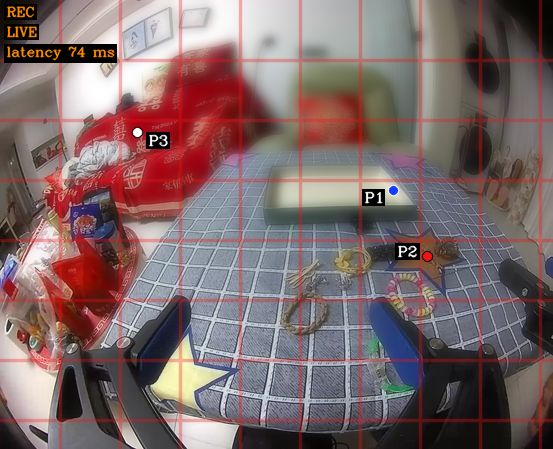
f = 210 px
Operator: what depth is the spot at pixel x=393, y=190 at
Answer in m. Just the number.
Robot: 0.436
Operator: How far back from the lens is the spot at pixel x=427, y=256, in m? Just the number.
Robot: 0.281
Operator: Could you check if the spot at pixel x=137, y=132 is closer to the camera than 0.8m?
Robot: No.
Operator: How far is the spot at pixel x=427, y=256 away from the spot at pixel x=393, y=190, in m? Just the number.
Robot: 0.209
